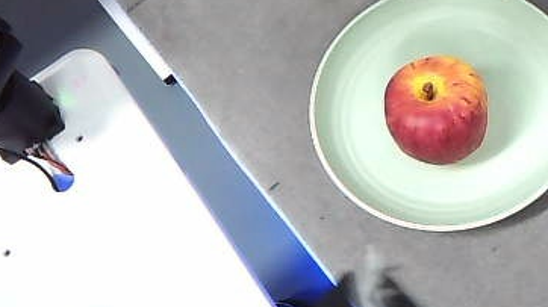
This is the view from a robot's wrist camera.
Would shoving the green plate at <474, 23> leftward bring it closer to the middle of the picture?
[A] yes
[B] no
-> A
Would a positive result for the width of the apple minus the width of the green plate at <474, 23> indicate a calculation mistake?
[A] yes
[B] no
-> A
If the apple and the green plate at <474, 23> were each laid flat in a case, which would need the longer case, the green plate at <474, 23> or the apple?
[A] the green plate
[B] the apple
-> A
